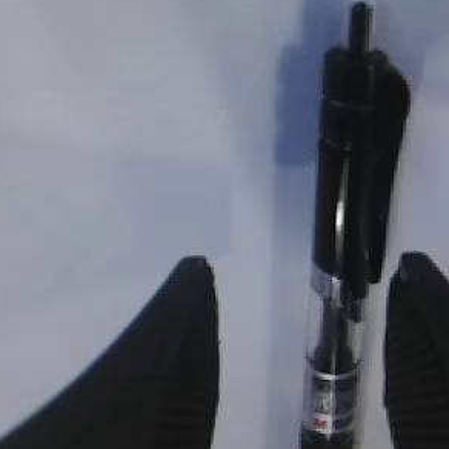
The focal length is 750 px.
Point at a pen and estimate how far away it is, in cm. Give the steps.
Position in the image: (366, 94)
Opposite edges: (312, 252), (381, 256)
Apparent size = √((381 - 312)² + (256 - 252)²) = 69 px
True size ≈ 1.3 cm
Distance from the camera = focal length × true size / apparent size = 750 × 1.3 / 69 = 14.1 cm
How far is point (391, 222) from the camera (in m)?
0.15
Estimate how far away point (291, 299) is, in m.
0.16
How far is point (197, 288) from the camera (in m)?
0.10
